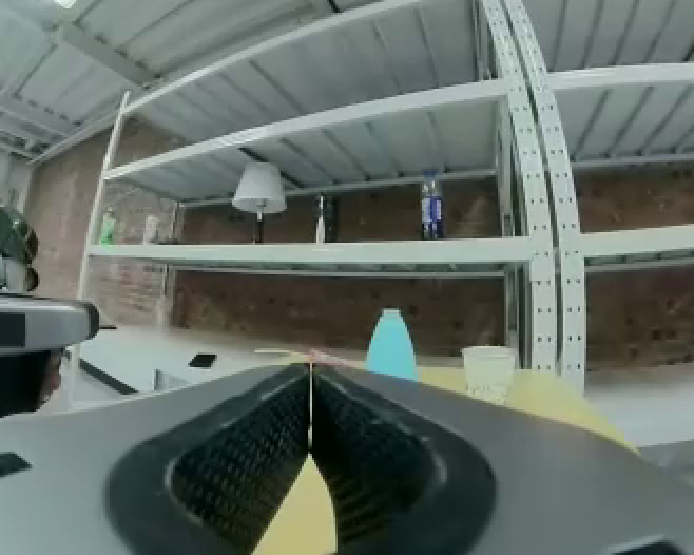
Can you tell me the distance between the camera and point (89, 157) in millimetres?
2746

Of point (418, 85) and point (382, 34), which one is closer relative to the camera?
point (382, 34)

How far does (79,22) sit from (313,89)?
231.0 centimetres

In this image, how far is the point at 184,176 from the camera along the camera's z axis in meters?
1.375

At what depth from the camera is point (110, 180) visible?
1375 mm

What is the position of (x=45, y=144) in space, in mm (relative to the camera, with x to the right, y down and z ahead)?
(-4547, -1786, 3302)

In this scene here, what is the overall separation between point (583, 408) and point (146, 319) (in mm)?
2403

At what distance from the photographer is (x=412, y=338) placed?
1.396 metres

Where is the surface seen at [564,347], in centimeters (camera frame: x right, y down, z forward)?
(45.9, 16.2, 63.2)

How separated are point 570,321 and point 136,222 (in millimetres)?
2711

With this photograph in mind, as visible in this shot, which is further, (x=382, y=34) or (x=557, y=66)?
(x=557, y=66)

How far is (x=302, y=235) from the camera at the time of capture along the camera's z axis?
1.646 m

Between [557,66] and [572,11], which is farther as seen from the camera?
[557,66]

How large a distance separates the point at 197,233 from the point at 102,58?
191.8 cm

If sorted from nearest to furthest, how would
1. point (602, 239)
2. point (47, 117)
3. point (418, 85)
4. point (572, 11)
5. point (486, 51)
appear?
point (602, 239), point (572, 11), point (486, 51), point (418, 85), point (47, 117)

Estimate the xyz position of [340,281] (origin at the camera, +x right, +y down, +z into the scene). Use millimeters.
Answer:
(-30, 22, 1539)

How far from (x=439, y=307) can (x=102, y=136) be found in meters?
3.723

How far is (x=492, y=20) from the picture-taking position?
69.6cm

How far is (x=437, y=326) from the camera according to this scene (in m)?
1.360

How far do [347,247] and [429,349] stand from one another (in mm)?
749

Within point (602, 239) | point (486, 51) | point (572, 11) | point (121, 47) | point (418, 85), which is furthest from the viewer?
point (121, 47)

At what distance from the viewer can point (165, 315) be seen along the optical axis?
1.846 m

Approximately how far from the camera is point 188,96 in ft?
4.340
